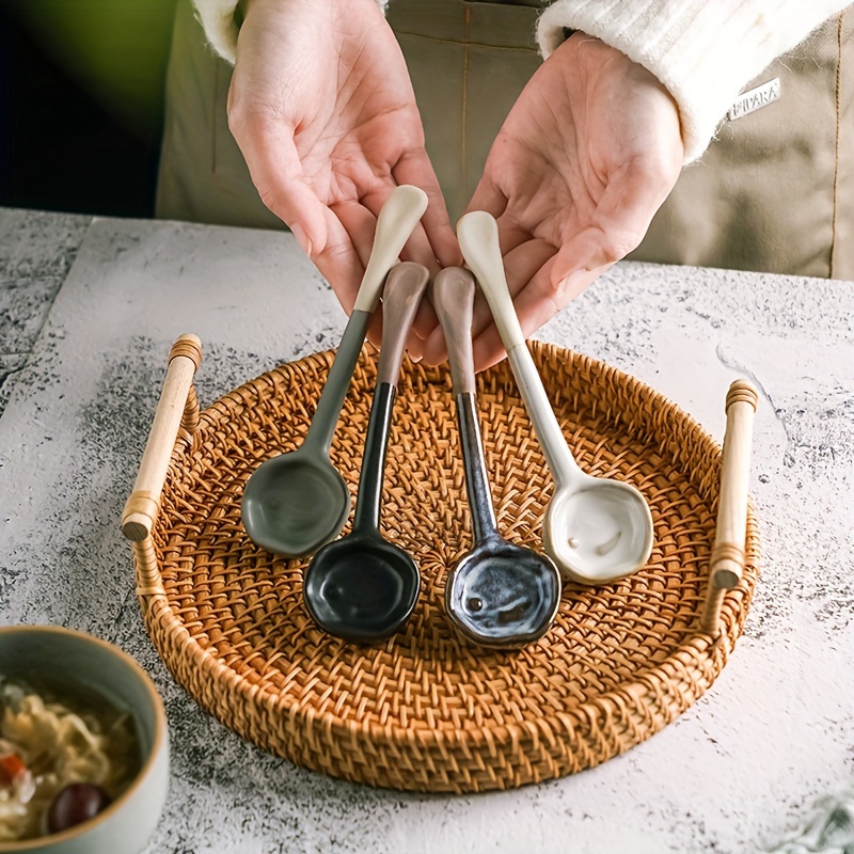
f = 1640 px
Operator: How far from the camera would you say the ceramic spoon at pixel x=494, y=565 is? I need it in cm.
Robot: 74.5 cm
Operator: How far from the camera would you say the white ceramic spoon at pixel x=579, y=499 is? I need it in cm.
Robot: 76.8 cm
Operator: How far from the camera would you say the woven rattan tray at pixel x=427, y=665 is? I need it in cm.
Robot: 73.1 cm
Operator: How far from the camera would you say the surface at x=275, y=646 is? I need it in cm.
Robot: 73.8 cm
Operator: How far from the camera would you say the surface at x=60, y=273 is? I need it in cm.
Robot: 97.8 cm
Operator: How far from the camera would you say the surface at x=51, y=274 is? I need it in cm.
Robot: 97.6 cm
